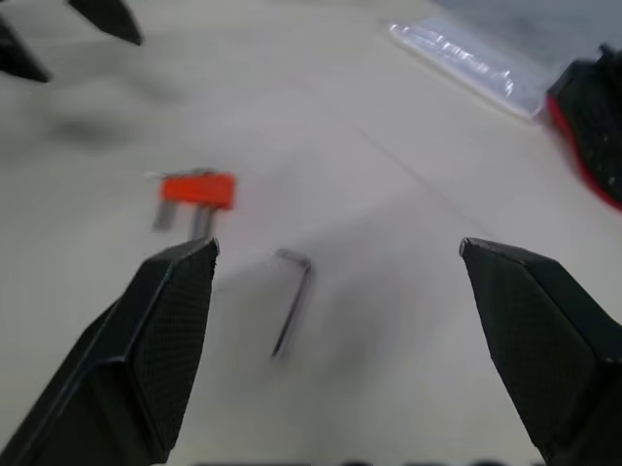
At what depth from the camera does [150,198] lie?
0.261 m

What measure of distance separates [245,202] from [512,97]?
13.83 inches

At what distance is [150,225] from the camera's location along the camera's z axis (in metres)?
0.247

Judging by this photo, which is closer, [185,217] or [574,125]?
[185,217]

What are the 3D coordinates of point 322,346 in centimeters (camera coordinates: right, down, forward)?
(0.9, 6.2, 21.0)

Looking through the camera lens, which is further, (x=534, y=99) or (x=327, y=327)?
(x=534, y=99)

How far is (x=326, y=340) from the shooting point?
0.213 meters

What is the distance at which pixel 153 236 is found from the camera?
0.241 metres

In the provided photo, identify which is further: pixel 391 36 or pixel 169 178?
pixel 391 36

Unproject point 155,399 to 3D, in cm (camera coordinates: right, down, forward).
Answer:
(-2.5, 2.8, 6.4)

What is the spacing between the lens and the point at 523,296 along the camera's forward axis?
0.238ft

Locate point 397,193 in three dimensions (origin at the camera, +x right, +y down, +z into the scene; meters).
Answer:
(0.074, -0.032, 0.313)

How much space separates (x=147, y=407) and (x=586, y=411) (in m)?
0.070

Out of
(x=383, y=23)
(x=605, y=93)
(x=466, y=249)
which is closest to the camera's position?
(x=466, y=249)

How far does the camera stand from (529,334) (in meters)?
0.071

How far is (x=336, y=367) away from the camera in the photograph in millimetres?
203

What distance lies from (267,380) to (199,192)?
0.136 meters

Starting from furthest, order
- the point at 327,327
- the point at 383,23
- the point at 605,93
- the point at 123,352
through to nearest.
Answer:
the point at 383,23 → the point at 605,93 → the point at 327,327 → the point at 123,352

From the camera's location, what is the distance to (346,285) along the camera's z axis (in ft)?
0.784

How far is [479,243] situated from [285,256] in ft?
0.544

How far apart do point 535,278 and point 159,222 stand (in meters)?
0.226

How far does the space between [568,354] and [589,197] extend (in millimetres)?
386

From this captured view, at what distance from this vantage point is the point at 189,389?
3.12 inches
